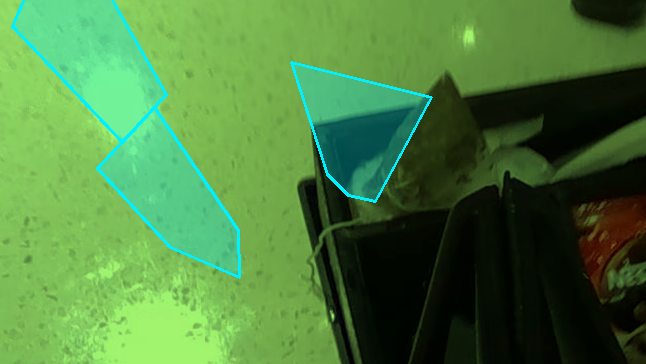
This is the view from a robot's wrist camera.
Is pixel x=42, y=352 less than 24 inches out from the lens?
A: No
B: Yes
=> B
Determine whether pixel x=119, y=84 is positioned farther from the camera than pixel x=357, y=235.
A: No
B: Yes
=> B
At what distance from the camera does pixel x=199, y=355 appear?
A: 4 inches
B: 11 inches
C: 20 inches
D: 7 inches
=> B
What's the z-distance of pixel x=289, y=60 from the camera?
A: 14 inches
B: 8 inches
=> A
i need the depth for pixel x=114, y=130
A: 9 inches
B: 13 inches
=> B
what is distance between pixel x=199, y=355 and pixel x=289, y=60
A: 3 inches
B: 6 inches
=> B
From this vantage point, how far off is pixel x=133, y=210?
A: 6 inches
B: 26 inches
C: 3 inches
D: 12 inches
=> D
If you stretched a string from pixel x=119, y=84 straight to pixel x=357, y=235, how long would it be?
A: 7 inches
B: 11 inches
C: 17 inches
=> A
